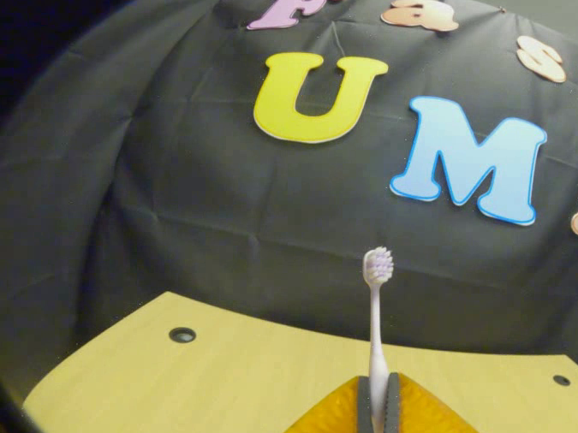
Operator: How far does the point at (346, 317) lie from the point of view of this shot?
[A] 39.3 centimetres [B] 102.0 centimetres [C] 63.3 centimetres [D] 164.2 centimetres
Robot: C
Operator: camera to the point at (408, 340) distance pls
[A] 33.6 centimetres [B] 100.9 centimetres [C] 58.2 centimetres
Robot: C
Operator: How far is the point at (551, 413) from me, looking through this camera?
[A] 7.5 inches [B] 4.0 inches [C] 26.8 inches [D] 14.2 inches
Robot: A
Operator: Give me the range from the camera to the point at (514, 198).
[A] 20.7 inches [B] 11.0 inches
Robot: A
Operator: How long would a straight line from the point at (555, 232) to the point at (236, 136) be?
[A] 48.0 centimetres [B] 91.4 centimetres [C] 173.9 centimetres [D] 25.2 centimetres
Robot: B
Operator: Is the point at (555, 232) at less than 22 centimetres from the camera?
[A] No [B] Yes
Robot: A
